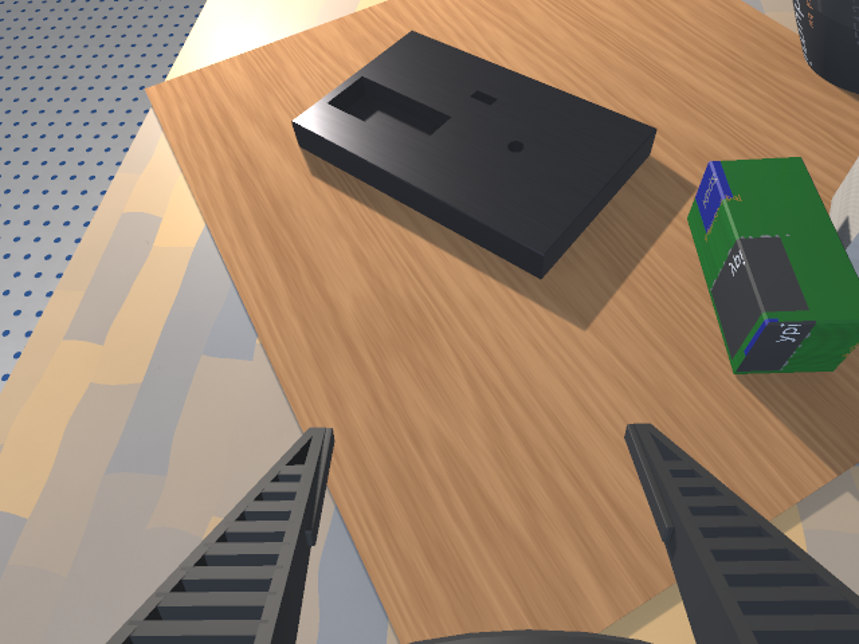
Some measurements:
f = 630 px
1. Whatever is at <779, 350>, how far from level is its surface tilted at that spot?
90°
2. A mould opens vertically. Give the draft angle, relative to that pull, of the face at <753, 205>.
90°
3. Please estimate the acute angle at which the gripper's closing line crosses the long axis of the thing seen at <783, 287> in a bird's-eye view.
89°
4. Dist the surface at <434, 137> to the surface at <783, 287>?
0.15 meters
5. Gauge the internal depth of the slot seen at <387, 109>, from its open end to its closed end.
0.01 meters
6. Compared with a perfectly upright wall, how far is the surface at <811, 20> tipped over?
28°
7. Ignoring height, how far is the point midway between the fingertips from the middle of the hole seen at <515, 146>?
0.15 meters
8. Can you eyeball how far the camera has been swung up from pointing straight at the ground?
34°
